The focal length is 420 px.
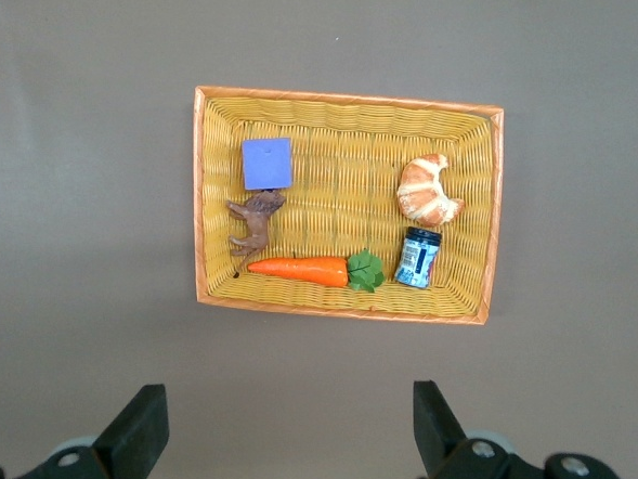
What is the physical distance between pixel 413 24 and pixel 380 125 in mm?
146

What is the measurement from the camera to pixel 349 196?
59.0cm

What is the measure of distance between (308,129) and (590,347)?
513 millimetres

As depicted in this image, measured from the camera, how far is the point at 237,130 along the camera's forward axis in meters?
0.576

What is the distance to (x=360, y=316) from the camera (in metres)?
0.545

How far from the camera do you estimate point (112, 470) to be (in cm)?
11.1

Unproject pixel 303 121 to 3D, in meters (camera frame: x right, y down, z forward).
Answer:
(-0.020, -0.158, 0.563)

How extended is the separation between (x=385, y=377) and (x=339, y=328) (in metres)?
0.099

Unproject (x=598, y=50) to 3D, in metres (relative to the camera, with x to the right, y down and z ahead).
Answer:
(0.378, -0.255, 0.557)

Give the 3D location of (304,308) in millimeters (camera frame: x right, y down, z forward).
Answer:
(-18, 89, 546)

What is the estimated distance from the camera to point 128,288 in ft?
1.999

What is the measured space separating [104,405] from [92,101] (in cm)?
44.7

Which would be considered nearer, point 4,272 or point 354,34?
point 354,34

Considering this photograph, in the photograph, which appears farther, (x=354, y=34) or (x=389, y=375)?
(x=389, y=375)

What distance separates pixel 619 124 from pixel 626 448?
472 millimetres

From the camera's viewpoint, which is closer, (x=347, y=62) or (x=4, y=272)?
(x=347, y=62)

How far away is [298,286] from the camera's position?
22.86 inches

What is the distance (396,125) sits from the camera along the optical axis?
21.83 inches

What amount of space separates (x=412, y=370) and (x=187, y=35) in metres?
0.569

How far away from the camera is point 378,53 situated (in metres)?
0.566

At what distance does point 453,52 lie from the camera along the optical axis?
56.3 centimetres
